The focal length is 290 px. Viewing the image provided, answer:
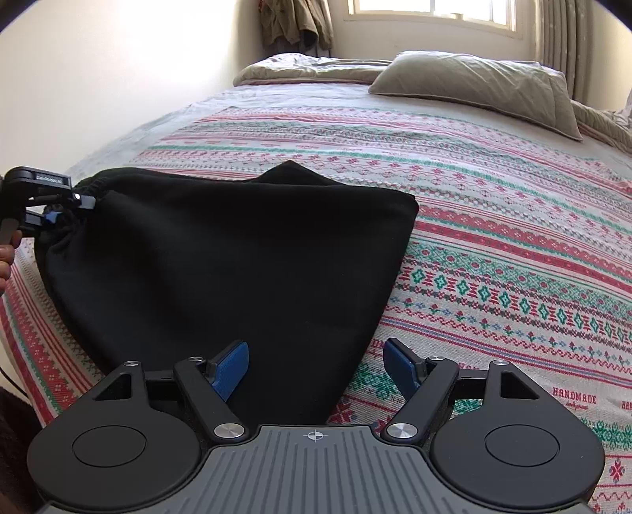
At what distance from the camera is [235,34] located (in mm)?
1556

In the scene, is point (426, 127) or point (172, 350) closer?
point (172, 350)

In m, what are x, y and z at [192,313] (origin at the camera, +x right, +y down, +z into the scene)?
(-0.074, 0.023, 0.161)

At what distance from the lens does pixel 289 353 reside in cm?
14.4

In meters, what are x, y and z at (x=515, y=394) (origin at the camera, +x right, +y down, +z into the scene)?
(0.060, 0.037, 0.069)

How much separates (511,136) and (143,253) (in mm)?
663

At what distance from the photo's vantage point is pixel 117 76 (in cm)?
107.4

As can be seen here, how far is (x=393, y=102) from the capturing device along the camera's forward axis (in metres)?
0.66

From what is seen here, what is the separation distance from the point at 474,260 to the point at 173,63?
1.94m

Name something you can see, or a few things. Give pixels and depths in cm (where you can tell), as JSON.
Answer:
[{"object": "black pants", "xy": [236, 257], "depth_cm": 18.9}, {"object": "grey pillow", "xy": [481, 87], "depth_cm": 61.0}, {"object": "rumpled duvet", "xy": [308, 67]}, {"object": "patterned bedspread", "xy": [493, 245], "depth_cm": 22.4}]

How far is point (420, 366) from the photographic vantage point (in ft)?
0.31

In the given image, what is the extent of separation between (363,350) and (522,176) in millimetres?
371

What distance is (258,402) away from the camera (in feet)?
0.41

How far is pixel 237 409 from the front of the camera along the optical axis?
124 mm

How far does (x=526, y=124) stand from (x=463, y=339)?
0.76 meters

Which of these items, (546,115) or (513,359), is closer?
(513,359)

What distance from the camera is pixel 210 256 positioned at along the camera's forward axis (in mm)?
189

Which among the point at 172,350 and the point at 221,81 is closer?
the point at 172,350
